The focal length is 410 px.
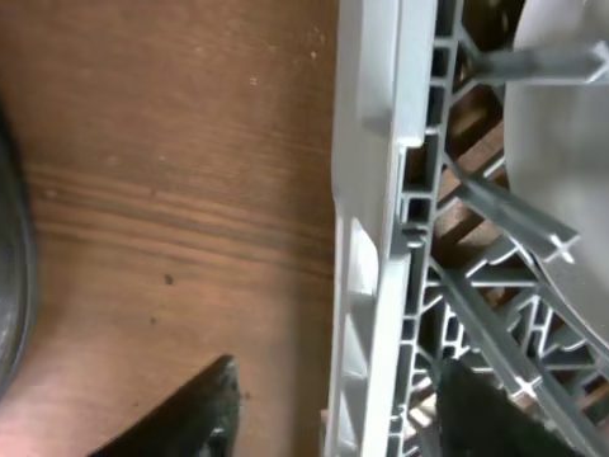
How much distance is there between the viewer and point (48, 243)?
0.221m

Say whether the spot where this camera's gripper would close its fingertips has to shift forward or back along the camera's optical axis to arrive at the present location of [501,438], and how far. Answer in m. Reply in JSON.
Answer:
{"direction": "back", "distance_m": 0.036}

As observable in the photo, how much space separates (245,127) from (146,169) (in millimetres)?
53

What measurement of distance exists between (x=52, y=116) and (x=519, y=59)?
211mm

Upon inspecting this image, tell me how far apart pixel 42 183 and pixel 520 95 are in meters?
0.233

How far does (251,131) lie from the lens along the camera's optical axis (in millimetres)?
202

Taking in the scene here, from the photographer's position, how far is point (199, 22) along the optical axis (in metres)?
0.187

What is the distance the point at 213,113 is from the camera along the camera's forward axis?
20.0 cm

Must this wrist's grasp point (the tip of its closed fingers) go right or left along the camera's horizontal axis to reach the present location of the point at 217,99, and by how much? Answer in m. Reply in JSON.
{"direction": "left", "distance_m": 0.048}

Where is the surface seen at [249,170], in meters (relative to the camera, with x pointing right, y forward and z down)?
(-0.027, 0.209, -0.029)

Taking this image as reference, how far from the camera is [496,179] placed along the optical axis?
0.199 metres

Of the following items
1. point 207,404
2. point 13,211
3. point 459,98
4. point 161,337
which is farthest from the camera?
point 161,337

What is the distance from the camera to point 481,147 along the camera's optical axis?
0.649 feet

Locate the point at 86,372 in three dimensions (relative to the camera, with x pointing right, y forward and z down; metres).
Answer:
(-0.126, 0.249, 0.084)

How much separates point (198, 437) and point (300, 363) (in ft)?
0.601

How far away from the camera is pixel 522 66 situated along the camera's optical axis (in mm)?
164

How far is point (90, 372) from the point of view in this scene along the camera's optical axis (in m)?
0.249

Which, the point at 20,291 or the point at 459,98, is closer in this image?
the point at 459,98

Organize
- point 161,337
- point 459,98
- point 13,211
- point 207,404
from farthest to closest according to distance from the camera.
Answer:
point 161,337, point 13,211, point 459,98, point 207,404

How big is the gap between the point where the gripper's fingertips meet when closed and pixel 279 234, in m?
0.131

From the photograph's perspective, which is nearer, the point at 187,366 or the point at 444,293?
the point at 444,293

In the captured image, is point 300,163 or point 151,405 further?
point 151,405

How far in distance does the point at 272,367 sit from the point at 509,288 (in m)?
0.145

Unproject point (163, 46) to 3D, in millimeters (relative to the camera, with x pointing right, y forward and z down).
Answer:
(-63, 190, -82)

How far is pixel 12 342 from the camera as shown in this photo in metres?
0.222

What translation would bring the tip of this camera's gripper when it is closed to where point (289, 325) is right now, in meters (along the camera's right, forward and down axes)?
(-0.015, 0.144, 0.021)
